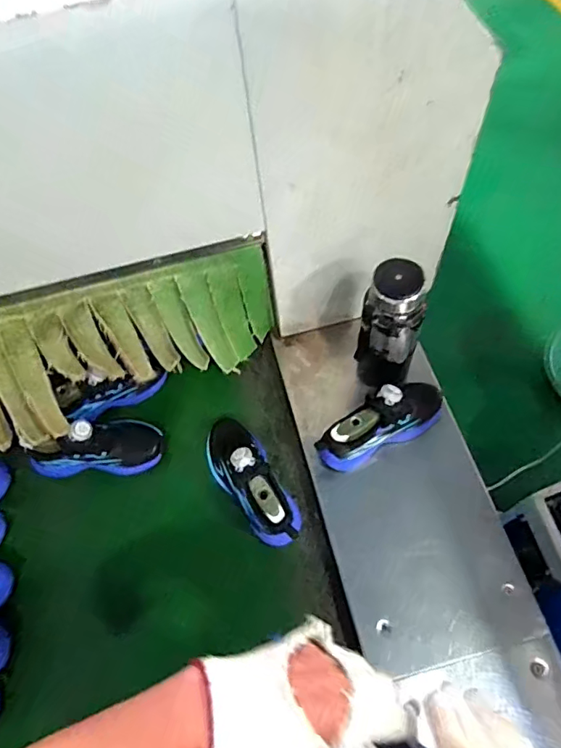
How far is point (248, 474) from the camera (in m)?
0.696
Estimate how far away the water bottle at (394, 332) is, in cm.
73.1
